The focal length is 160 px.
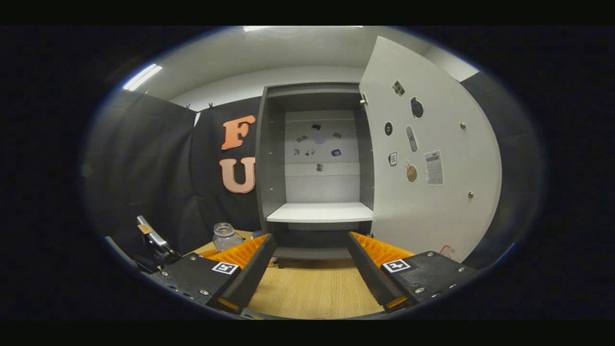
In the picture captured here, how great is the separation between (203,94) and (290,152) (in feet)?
6.368

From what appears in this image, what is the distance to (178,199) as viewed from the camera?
75.2cm

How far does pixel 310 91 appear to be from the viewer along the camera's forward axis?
508 millimetres

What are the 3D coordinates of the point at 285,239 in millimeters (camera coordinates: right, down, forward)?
(-111, 346, 683)

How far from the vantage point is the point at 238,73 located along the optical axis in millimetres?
1523

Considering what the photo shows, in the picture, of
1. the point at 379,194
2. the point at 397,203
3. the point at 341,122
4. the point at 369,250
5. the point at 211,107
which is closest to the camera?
the point at 369,250

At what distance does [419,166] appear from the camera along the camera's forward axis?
20.3cm

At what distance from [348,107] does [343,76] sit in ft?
3.916

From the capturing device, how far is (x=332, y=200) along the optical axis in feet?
2.564

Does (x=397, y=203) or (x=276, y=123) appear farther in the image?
(x=276, y=123)

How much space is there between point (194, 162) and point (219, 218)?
524 mm

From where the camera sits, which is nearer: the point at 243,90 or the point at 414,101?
the point at 414,101

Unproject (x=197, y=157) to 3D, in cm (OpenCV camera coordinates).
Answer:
(-86.0, -16.7, 94.7)

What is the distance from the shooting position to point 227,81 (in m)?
1.484

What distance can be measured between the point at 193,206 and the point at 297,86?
105.6 centimetres

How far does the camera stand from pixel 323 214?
57.0cm

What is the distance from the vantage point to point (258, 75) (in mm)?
1481

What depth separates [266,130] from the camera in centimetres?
50.6

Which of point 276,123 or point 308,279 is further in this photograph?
point 276,123

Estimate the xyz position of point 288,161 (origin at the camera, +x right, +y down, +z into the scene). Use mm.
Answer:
(-107, -93, 789)

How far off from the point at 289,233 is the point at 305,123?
67.6cm

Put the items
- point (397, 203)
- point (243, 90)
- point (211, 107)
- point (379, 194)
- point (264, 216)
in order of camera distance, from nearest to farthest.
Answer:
point (397, 203)
point (379, 194)
point (264, 216)
point (211, 107)
point (243, 90)

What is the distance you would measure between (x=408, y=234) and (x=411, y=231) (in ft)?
0.042
